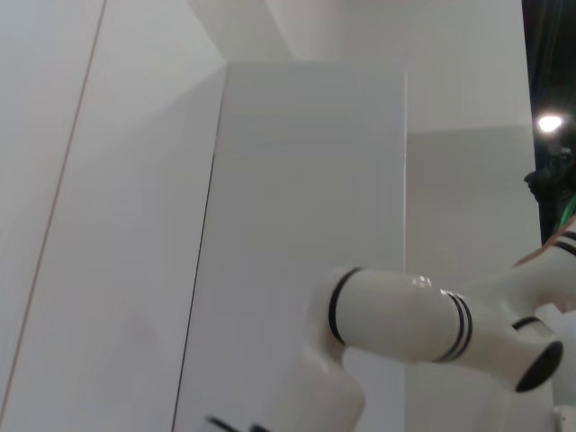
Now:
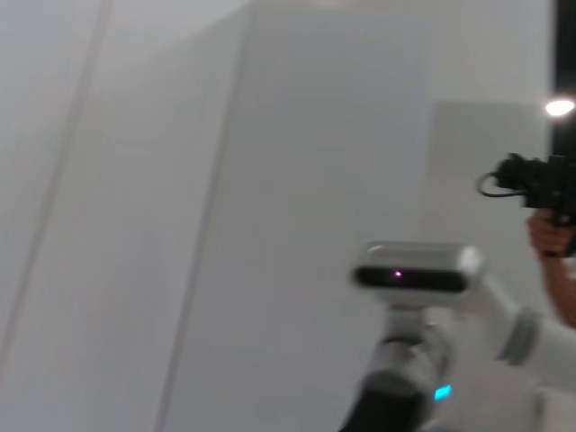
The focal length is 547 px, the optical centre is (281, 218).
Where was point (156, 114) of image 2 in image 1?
[135, 183]
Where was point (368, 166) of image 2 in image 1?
[348, 207]
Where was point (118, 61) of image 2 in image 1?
[93, 139]
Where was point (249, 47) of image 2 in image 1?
[223, 107]
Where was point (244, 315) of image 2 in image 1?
[242, 368]
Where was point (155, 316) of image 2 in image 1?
[153, 379]
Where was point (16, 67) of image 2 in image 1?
out of view
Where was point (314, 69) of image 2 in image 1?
[287, 121]
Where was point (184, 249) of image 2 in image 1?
[178, 309]
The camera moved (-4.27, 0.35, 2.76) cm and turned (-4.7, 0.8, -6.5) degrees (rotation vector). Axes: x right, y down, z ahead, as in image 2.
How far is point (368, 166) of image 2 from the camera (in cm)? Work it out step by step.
In image 1: (348, 207)
Lens distortion: small
With the camera's turn undone = (348, 207) rotated by (4.7, -0.8, 6.5) degrees = (344, 169)
Shift in x = 344 - 368 = -24 px
Pixels from centre = 344 - 281 = 63 px
Depth = (focal length × move right - pixels from centre × move ahead) / shift = (547 × (-4.27) - 63 × 2.76) / (-24) = (-2335.69 - 173.88) / (-24) = -2509.57 / (-24) = 104.6 cm
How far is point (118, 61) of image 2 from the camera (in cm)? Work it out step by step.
In image 1: (93, 139)
Lens distortion: small
With the camera's turn undone = (93, 139) rotated by (4.7, -0.8, 6.5) degrees = (94, 70)
Shift in x = 94 - 118 = -24 px
Pixels from centre = 94 - 281 = -187 px
Depth = (focal length × move right - pixels from centre × move ahead) / shift = (547 × (-4.27) - (-187) × 2.76) / (-24) = (-2335.69 - (-516.12)) / (-24) = -1819.57 / (-24) = 75.8 cm
